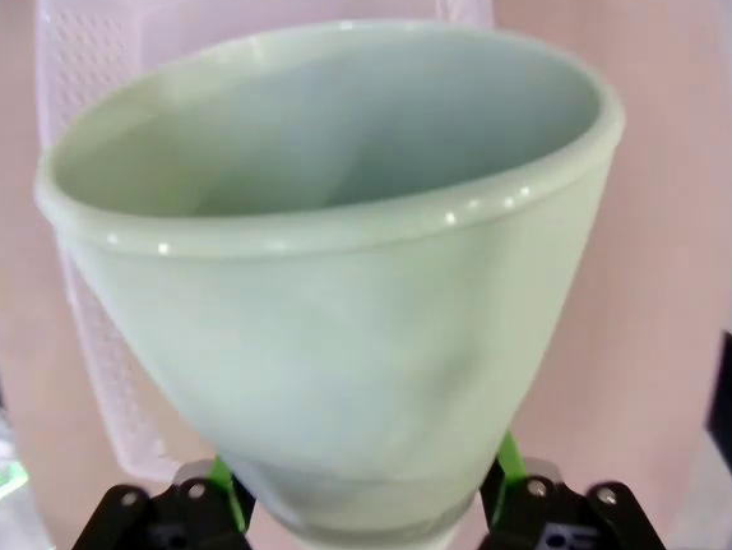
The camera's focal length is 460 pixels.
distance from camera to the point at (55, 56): 17.9 cm
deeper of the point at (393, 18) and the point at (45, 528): the point at (45, 528)
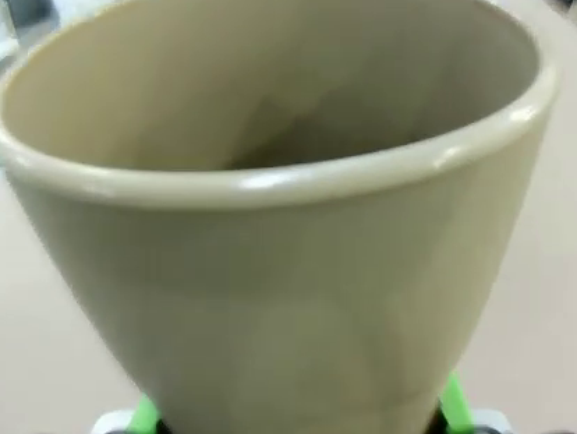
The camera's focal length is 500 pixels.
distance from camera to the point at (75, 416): 20.7 cm
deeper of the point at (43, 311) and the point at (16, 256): the point at (16, 256)
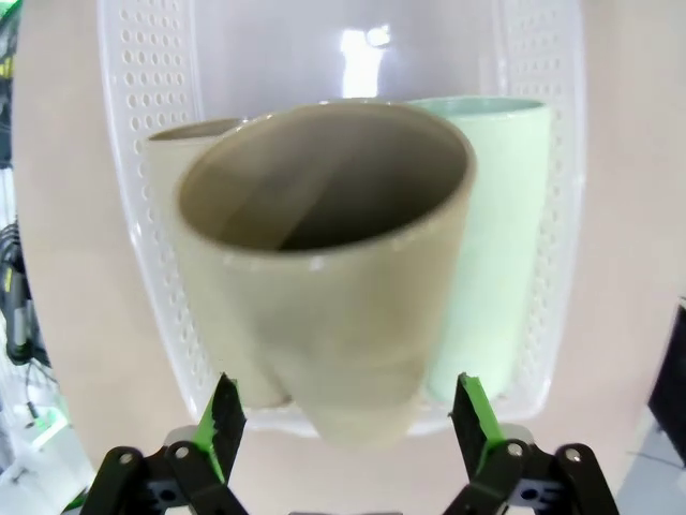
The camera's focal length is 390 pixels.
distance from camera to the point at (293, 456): 31.1 cm
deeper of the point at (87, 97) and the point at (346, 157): the point at (87, 97)
